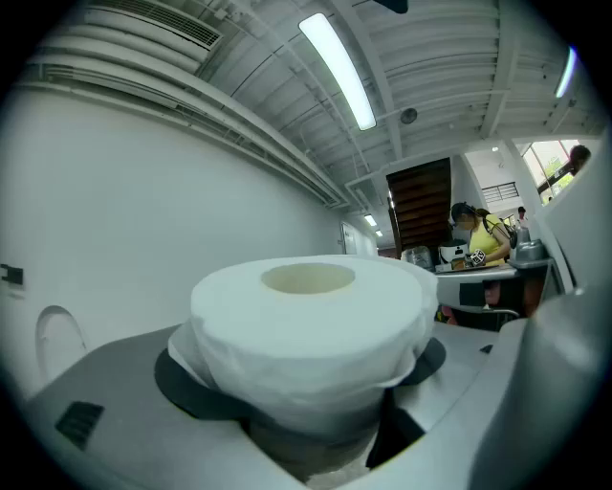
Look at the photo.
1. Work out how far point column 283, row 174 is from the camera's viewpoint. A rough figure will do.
2.18m
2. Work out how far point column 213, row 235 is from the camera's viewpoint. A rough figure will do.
1.18m
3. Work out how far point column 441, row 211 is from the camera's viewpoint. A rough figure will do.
2.59m
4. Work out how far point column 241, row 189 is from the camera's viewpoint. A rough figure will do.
1.50m
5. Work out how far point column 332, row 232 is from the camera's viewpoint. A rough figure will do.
3.34m
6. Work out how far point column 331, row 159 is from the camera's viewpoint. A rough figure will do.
2.28m
